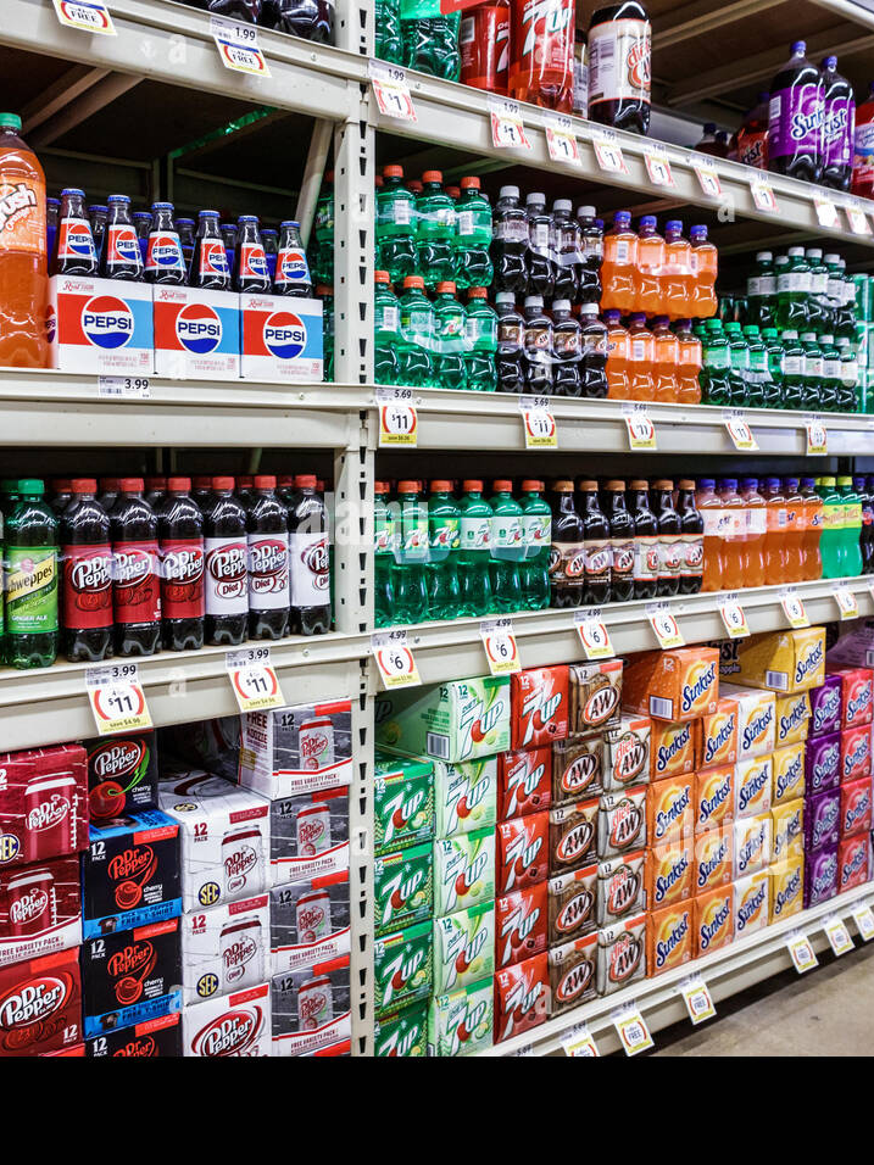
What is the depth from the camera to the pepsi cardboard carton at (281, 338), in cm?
193.5
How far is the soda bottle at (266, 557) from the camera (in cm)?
198.9
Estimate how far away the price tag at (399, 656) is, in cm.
211.5
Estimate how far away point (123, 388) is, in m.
1.734
